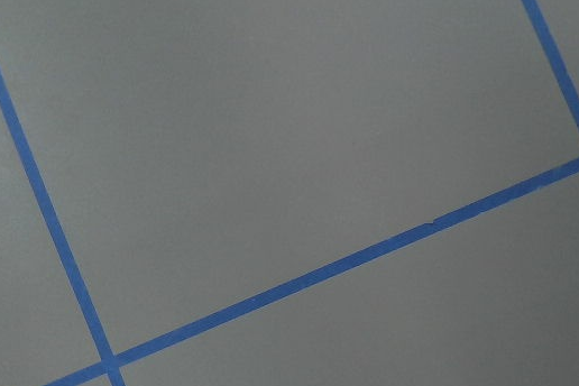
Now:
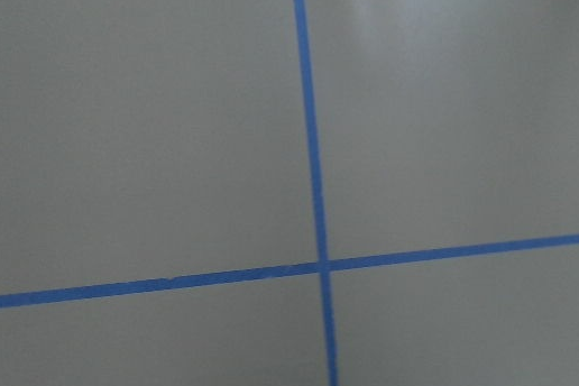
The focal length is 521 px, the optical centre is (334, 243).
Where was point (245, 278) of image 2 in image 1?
[512, 197]
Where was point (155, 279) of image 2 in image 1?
[417, 227]
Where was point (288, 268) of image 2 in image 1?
[558, 171]
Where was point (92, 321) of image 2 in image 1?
[370, 288]
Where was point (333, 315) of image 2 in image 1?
out of view
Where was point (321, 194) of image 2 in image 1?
[568, 73]
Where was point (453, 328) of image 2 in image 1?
out of view
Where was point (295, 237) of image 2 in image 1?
[554, 132]
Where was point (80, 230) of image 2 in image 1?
[328, 200]
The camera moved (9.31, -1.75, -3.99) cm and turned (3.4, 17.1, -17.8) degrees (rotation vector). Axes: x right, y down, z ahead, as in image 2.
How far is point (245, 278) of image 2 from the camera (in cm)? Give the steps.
Same point in image 1: (512, 197)
Lens distortion: small
With the camera's turn undone = (512, 197) rotated by (-3.4, -17.1, 17.8) degrees = (353, 260)
Disparity in x = 353 − 245 = 108 px
Pixels from centre = 353 − 334 = 19 px
Depth = (focal length × move right − pixels from centre × move ahead) ÷ disparity = (521 × 9.31 − 19 × (-3.99)) ÷ 108 = (4850.51 − (-75.81)) ÷ 108 = 4926.32 ÷ 108 = 45.6 cm
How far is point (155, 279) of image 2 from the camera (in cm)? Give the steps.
Same point in image 1: (417, 227)
Lens distortion: small
With the camera's turn undone = (417, 227) rotated by (-3.4, -17.1, 17.8) degrees = (259, 260)
Disparity in x = 259 − 155 = 104 px
Pixels from centre = 259 − 334 = -75 px
Depth = (focal length × move right − pixels from centre × move ahead) ÷ disparity = (521 × 9.31 − (-75) × (-3.99)) ÷ 104 = (4850.51 − 299.25) ÷ 104 = 4551.26 ÷ 104 = 43.8 cm
